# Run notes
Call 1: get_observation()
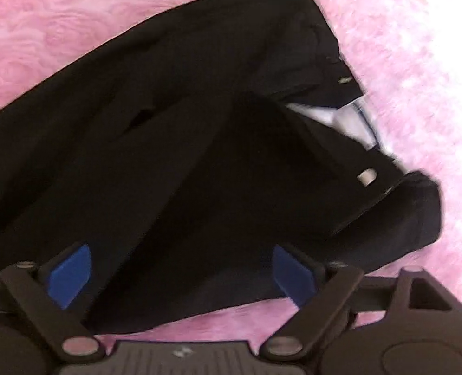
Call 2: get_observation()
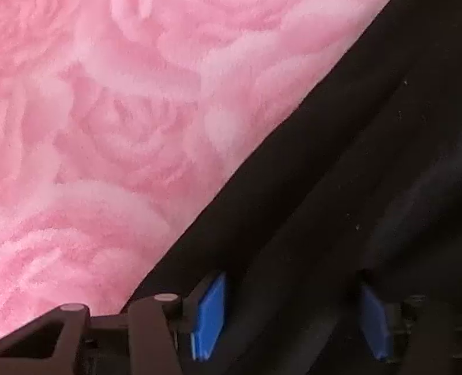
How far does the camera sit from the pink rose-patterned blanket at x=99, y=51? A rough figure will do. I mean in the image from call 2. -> 20 cm
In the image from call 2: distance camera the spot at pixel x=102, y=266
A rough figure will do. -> 18 cm
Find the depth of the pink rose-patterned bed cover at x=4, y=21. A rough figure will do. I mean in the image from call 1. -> 35 cm
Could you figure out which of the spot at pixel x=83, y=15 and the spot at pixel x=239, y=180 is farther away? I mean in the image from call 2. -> The spot at pixel x=83, y=15
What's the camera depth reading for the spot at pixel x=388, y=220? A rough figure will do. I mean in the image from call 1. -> 30 cm
